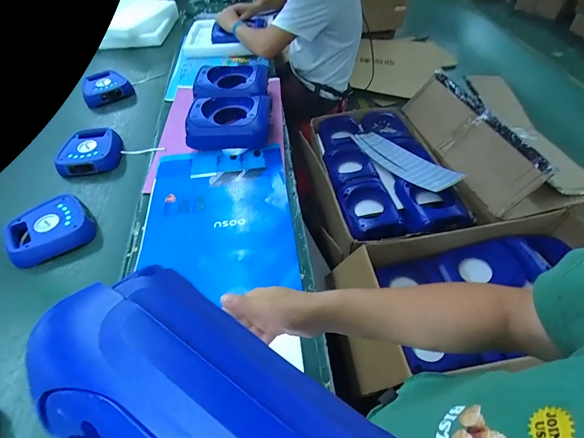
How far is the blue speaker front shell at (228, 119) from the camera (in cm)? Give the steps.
Edges: (185, 125), (269, 121)
Real span ≈ 23.5 cm
Span in the image = √((269 − 185)² + (125 − 121)²) = 84 px
Focal length ≈ 330 px
Distance from the camera = focal length × real span ÷ span in the image = 330 × 23.5 ÷ 84 = 92.3 cm
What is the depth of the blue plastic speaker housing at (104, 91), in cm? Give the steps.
Edges: (82, 96), (129, 81)
Real span ≈ 16.6 cm
Span in the image = √((129 − 82)² + (96 − 81)²) = 49 px
Distance from the camera = focal length × real span ÷ span in the image = 330 × 16.6 ÷ 49 = 111.8 cm
